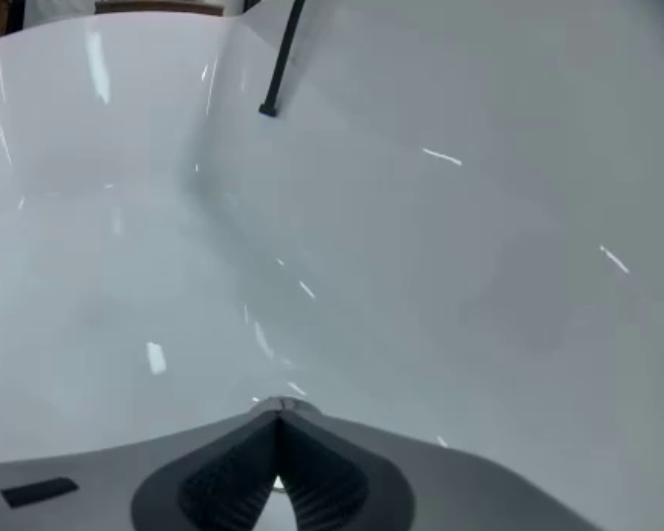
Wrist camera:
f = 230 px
In the actual world, the point at (240, 429) is how far from the point at (240, 423)? Answer in centimetres. Number only. 0.5
By what amount is the point at (240, 423) deeper than the point at (182, 449)? Answer in centimetres. Number only. 2.6
What's the depth of the point at (366, 453) in this frame? Answer in centimetres. Number only. 6.0
Looking at this photo, what's the depth of the point at (248, 513)? Answer in centimetres. Number only. 5.8
